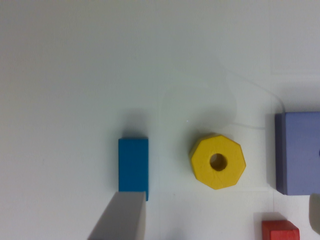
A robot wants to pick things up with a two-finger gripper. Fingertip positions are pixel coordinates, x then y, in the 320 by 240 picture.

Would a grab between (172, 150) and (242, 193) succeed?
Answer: Yes

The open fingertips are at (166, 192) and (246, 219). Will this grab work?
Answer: No

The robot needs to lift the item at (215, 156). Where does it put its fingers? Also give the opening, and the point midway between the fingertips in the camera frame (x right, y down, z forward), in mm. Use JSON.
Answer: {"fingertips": [[190, 186], [239, 132]], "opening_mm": 74, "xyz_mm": [55, 41, 315]}

